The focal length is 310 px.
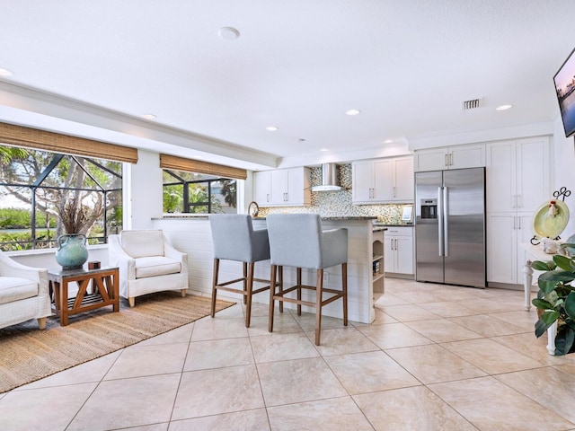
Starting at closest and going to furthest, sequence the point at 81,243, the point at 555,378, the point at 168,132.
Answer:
the point at 555,378, the point at 81,243, the point at 168,132

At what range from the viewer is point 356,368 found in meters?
2.05

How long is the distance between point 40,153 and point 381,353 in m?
4.29

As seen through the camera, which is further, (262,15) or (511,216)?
(511,216)

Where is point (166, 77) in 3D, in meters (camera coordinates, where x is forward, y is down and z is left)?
(2.62, -1.17, 1.02)

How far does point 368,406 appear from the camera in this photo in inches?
64.9

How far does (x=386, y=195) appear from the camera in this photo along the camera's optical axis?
523 cm

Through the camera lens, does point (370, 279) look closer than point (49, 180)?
Yes

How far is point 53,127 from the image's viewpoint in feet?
11.0

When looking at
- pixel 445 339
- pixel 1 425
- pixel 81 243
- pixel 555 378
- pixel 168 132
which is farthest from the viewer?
pixel 168 132

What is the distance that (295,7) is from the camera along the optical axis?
175cm

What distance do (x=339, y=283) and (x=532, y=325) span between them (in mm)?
1754

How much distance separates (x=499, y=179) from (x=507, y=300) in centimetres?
165

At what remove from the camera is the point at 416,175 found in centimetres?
477

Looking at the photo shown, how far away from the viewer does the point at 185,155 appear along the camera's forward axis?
4930 mm

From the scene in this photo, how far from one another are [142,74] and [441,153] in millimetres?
4020

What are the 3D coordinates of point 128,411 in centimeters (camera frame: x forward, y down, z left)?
(162, 102, 83)

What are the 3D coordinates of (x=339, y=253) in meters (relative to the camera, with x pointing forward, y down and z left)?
(2.69, 0.33, -0.45)

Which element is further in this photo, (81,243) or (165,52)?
(81,243)

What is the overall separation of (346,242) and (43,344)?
2.60 metres

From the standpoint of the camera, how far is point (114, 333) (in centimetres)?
267

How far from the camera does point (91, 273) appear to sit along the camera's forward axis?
3.11 metres

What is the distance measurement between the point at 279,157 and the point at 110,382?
4945 millimetres
